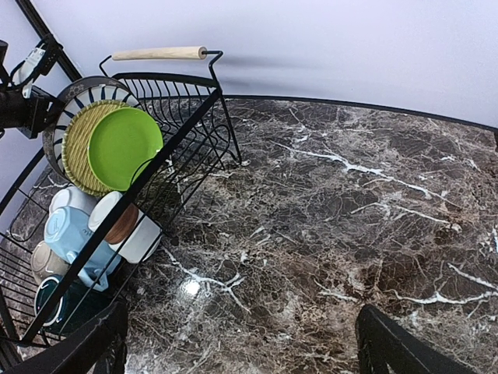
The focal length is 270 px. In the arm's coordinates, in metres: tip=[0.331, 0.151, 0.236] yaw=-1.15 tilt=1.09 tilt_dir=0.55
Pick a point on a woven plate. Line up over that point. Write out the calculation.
Woven plate: pixel (80, 128)
Where the gripper would land: (293, 343)
Gap right in the picture ~ -0.307 m
Gap up in the picture ~ 0.302 m
Picture right, in the arm's axes = (cos(yaw), sin(yaw)) = (cos(-1.15), sin(-1.15)) = (0.408, -0.913)
Picture up, in the arm's axes = (-sin(yaw), cos(yaw)) = (0.913, 0.408)
Move = gap right * picture right + gap up * picture up = -0.307 * (0.408, -0.913) + 0.302 * (0.913, 0.408) = (0.150, 0.404) m
Goal = tip + move = (0.331, 0.151) + (0.150, 0.404) = (0.481, 0.555) m
Length of the move = sqrt(0.150**2 + 0.404**2) = 0.431 m
Lined up before the move (within 0.02 m)? 0.431 >= 0.02, so no
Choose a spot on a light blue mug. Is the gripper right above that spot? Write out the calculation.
Light blue mug: pixel (68, 233)
Where the gripper would land: (293, 343)
Gap right in the picture ~ -0.265 m
Gap up in the picture ~ 0.114 m
Picture right, in the arm's axes = (cos(yaw), sin(yaw)) = (cos(-1.15), sin(-1.15)) = (0.408, -0.913)
Picture up, in the arm's axes = (-sin(yaw), cos(yaw)) = (0.913, 0.408)
Move = gap right * picture right + gap up * picture up = -0.265 * (0.408, -0.913) + 0.114 * (0.913, 0.408) = (-0.004, 0.288) m
Goal = tip + move = (0.331, 0.151) + (-0.004, 0.288) = (0.327, 0.439) m
Length of the move = sqrt((-0.004)**2 + 0.288**2) = 0.288 m
Lined up (within 0.02 m)? 0.288 >= 0.02, so no
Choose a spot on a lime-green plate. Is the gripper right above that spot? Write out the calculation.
Lime-green plate: pixel (127, 136)
Where the gripper would land: (293, 343)
Gap right in the picture ~ -0.251 m
Gap up in the picture ~ 0.325 m
Picture right, in the arm's axes = (cos(yaw), sin(yaw)) = (cos(-1.15), sin(-1.15)) = (0.408, -0.913)
Picture up, in the arm's axes = (-sin(yaw), cos(yaw)) = (0.913, 0.408)
Move = gap right * picture right + gap up * picture up = -0.251 * (0.408, -0.913) + 0.325 * (0.913, 0.408) = (0.194, 0.362) m
Goal = tip + move = (0.331, 0.151) + (0.194, 0.362) = (0.525, 0.513) m
Length of the move = sqrt(0.194**2 + 0.362**2) = 0.411 m
Lined up (within 0.02 m)? 0.411 >= 0.02, so no
